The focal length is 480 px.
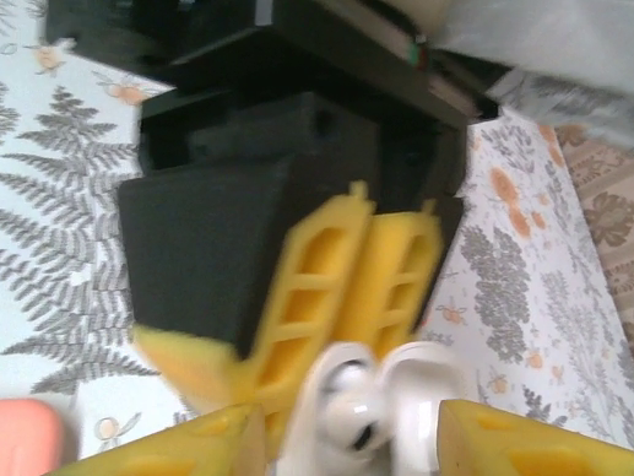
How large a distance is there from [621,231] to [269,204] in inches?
22.30

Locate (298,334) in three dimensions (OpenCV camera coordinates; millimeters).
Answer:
(-4, 19, 95)

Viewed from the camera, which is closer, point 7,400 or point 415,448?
point 415,448

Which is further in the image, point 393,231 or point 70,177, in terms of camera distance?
point 70,177

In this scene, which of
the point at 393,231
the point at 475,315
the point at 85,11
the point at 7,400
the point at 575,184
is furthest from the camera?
the point at 575,184

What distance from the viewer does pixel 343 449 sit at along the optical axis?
0.330 feet

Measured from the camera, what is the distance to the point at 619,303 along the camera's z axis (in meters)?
0.507

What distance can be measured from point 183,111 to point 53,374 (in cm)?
15.1

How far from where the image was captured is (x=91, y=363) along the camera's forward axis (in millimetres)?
213

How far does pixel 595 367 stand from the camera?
43.1cm

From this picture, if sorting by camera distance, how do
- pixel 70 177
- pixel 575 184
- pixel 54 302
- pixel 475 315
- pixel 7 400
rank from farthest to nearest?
pixel 575 184 → pixel 475 315 → pixel 70 177 → pixel 54 302 → pixel 7 400

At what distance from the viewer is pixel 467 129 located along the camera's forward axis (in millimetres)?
116

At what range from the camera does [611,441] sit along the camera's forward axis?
0.395 meters

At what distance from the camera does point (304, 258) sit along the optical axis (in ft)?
0.304

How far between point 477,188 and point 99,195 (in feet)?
1.086

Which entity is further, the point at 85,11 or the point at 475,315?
the point at 475,315

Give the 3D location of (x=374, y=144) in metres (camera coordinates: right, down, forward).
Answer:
(0.011, -0.019, 0.095)

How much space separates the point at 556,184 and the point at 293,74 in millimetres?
546

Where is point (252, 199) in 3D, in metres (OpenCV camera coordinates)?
(-0.011, -0.007, 0.082)

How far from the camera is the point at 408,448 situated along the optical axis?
4.18 inches

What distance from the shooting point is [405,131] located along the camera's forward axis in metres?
0.110

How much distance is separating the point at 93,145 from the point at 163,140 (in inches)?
6.41

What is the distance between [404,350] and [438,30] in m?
0.069
